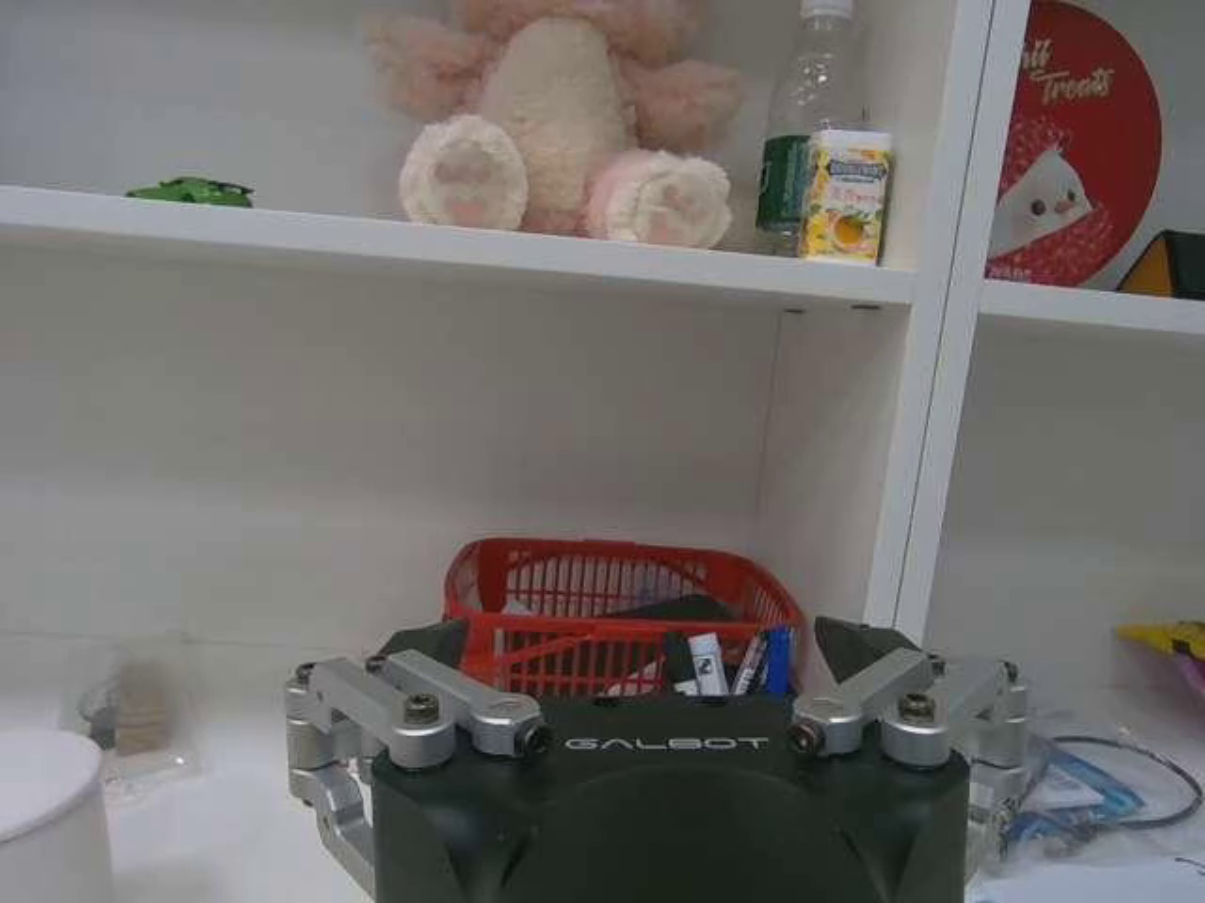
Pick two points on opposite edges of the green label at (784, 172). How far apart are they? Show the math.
Physical span ≈ 5.8 cm
Edges: (779, 229), (788, 136)
Apparent span = √((788 − 779)² + (229 − 136)²) = 93 px
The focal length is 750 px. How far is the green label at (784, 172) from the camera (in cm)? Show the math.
Distance = focal length × physical span ÷ apparent span = 750 × 5.8 ÷ 93 = 46.8 cm
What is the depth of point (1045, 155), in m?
0.55
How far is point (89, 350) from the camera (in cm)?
60.0
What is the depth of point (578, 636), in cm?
47.5
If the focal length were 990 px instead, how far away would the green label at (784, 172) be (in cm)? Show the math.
Distance = focal length × physical span ÷ apparent span = 990 × 5.8 ÷ 93 = 61.7 cm
